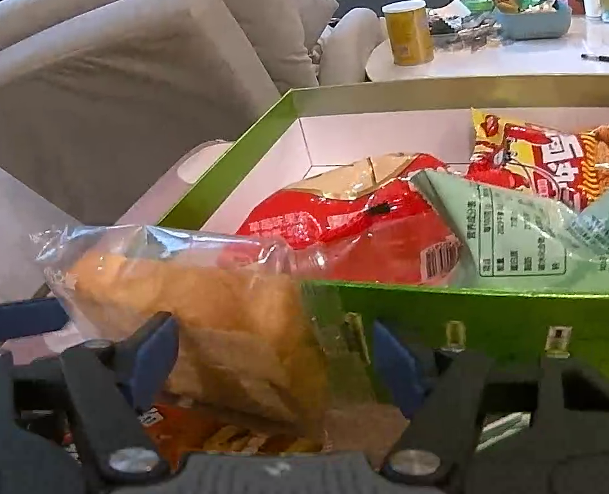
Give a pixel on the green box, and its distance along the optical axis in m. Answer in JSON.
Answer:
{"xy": [591, 347], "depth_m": 0.140}

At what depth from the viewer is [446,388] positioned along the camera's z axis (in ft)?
0.260

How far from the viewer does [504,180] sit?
0.779 feet

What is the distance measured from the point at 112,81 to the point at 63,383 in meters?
0.525

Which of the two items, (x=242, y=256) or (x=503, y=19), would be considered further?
(x=503, y=19)

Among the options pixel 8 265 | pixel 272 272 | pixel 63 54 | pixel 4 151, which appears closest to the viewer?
pixel 272 272

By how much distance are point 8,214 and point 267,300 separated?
1219 millimetres

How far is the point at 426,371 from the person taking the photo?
96mm

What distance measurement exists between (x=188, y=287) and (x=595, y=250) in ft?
0.455

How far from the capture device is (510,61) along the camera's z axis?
779 millimetres

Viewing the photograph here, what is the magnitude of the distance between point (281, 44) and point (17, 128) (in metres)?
0.425

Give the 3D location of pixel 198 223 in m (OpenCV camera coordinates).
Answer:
(-0.058, -0.012, 0.260)

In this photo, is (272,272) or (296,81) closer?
(272,272)

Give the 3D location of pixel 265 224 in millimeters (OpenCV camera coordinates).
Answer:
(-17, -10, 204)

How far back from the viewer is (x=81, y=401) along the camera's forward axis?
0.068 metres

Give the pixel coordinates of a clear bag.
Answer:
[218,315]

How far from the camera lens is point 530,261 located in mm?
152

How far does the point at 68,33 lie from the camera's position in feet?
1.611

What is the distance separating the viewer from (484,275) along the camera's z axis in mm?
157
